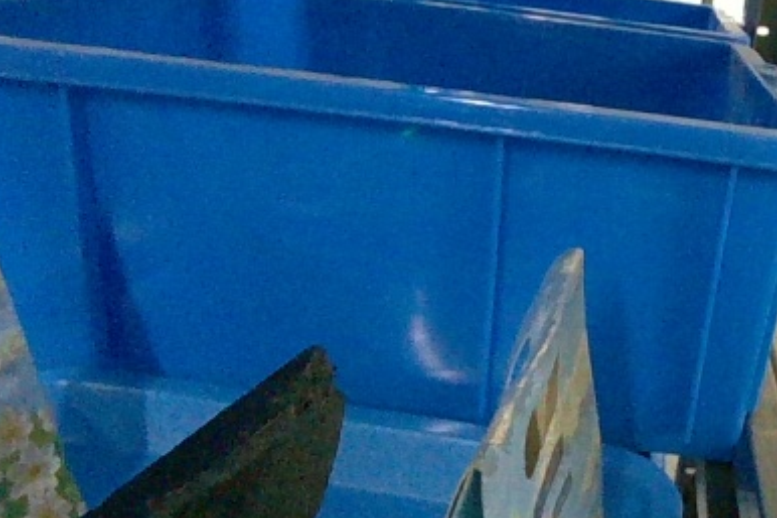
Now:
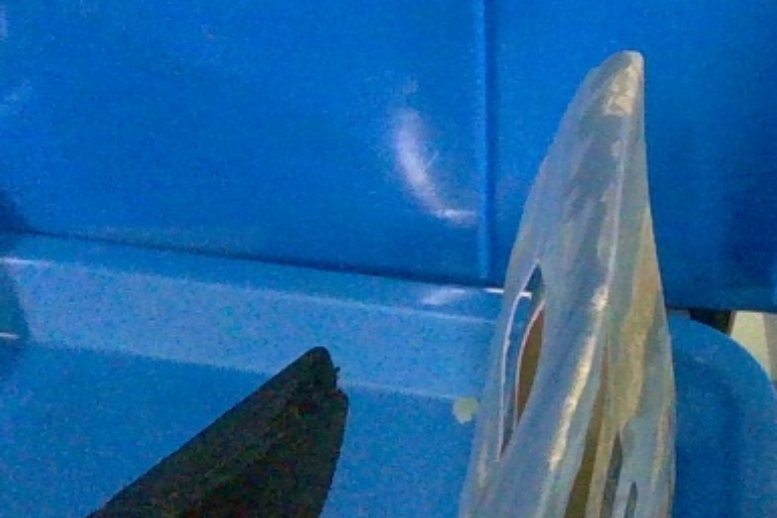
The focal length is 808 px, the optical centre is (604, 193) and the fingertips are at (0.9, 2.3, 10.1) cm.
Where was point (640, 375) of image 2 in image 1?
[576, 419]
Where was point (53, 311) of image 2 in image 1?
[168, 431]
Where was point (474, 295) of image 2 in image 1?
[471, 427]
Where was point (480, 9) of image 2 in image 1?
[495, 237]
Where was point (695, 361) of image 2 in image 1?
[623, 474]
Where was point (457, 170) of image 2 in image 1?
[469, 342]
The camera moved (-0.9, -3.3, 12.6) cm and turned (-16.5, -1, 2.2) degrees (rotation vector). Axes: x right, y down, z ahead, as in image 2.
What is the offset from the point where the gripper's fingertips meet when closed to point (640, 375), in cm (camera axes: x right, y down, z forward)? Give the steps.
Same point in image 1: (576, 419)
Lens distortion: small
Corrected for the turn = (576, 419) rotated by (16.5, 1, -2.2) degrees = (595, 181)
Shift in y = 181 - 375 = -194 px
Pixels from centre = 181 - 193 = -12 px
Depth = (focal length * move down - pixels from centre * move ahead) / shift = (808 * (-3.3) - (-12) * 12.6) / (-194) = (-2666.4 - (-151.2)) / (-194) = -2515.2 / (-194) = 13.0 cm
Right of the camera = (x - centre x) * depth / focal length = (640 - 604) * 13.0 / 808 = 0.6 cm
Down from the camera = (y - centre y) * depth / focal length = (375 - 193) * 13.0 / 808 = 2.9 cm
From the fingertips = (right, down, depth) - fingertips = (0.6, 2.9, 13.0) - (0.9, 2.3, 10.1) = (-0.3, 0.6, 2.9) cm
Between the fingers? no
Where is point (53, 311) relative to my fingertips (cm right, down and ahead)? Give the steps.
Same point in image 1: (168, 431)
Lens distortion: small
Corrected for the turn = (168, 431) rotated by (16.5, 1, -2.2) degrees = (209, 206)
Shift in x = 209 - 53 = 156 px
Pixels from centre = 209 - 604 = -395 px
Depth = (focal length * move right - pixels from centre * move ahead) / shift = (808 * (-0.9) - (-395) * 12.6) / 156 = (-727.2 - (-4977)) / 156 = 4249.8 / 156 = 27.2 cm
Right of the camera: about -18.8 cm
Down from the camera: about 4.0 cm
From the fingertips = (right, down, depth) - fingertips = (-18.8, 4.0, 27.2) - (0.9, 2.3, 10.1) = (-19.7, 1.7, 17.1) cm
Between the fingers? no
